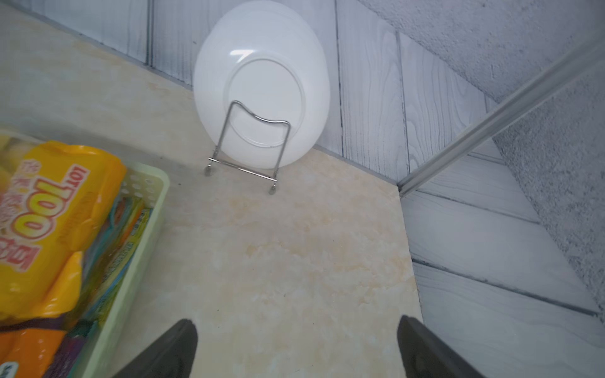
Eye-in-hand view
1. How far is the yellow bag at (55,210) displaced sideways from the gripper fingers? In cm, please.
19.0 cm to the left.
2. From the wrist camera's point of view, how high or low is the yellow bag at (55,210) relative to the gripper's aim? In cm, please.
0.9 cm up.
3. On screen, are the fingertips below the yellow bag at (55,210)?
Yes.
